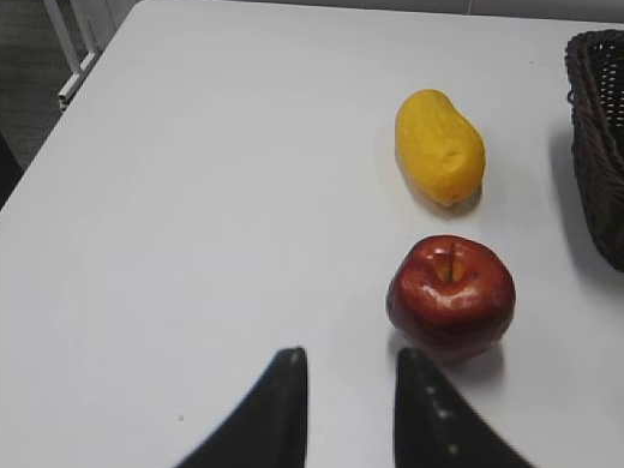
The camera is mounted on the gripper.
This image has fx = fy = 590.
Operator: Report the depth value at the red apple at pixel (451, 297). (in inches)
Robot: 12.4 in
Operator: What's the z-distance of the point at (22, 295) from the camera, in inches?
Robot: 15.9 in
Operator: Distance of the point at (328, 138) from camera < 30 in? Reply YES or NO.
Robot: YES
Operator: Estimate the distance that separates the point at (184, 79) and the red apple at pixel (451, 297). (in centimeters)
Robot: 35.3 cm
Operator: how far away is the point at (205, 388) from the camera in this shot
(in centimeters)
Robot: 35.7 cm
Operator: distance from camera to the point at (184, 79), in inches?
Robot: 21.7 in
